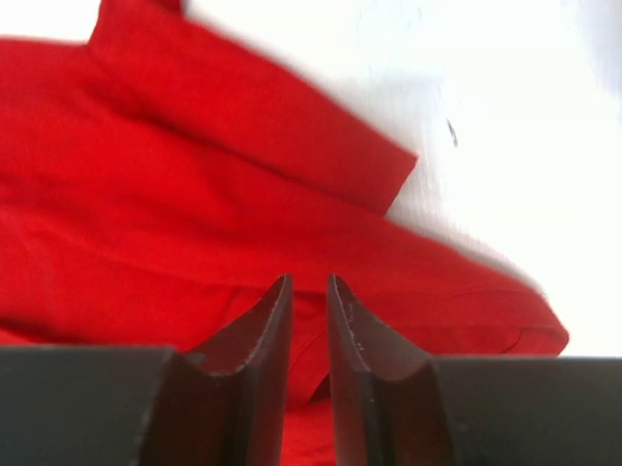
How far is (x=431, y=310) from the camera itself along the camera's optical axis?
0.21 metres

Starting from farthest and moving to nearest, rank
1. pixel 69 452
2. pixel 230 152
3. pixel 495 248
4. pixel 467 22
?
pixel 230 152
pixel 495 248
pixel 467 22
pixel 69 452

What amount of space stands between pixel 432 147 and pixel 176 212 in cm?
14.1

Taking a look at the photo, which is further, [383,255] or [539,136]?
[383,255]

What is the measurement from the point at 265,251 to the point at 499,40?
0.14 meters

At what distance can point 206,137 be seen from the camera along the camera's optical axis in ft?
0.69

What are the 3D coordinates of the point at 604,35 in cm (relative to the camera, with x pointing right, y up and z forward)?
(11.2, 7.5, 15.3)

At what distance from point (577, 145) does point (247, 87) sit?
0.15 m

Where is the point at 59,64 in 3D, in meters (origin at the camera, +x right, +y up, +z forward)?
(-0.142, 0.095, 0.226)

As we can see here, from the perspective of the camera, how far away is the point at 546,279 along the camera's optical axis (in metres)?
0.19

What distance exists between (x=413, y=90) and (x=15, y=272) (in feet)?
0.94

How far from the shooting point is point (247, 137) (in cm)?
20.4

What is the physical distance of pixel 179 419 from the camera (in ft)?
0.11

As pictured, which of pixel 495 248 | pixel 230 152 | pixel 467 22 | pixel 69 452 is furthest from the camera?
pixel 230 152

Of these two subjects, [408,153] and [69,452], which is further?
[408,153]

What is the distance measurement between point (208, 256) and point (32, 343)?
0.16 m

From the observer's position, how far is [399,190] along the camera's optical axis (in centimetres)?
19.6

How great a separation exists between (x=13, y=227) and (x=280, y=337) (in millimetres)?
262

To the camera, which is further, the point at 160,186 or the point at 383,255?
the point at 160,186

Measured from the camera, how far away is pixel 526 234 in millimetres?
186

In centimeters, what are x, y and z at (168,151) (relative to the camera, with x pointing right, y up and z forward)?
(-7.7, 4.4, 21.6)

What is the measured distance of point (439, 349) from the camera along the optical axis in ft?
0.70

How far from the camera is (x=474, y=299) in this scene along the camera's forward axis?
0.20 meters
